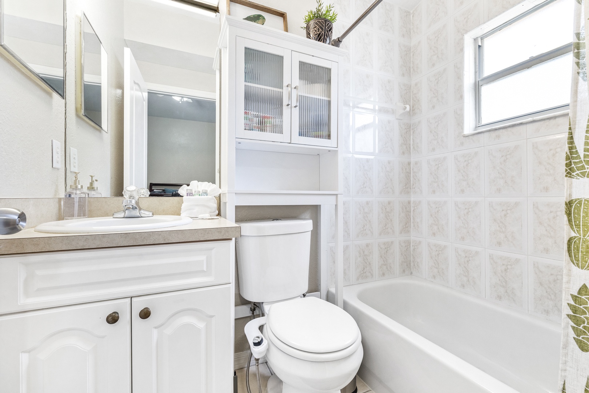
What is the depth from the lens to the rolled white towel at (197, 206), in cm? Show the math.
Edge pixels: (181, 206), (217, 206)
Physical size parallel to the image plane ≈ 17.8 cm
Size in pixels = 217 - 181 = 36 px
Focal length ≈ 260 px
Distance = focal length × physical size / size in pixels = 260 × 17.8 / 36 = 128.6 cm
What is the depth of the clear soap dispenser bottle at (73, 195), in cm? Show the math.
Edge pixels: (76, 171), (75, 218)
Physical size parallel to the image plane ≈ 19.3 cm
Size in pixels = √((76 - 75)² + (218 - 171)²) = 47 px
Distance = focal length × physical size / size in pixels = 260 × 19.3 / 47 = 106.8 cm
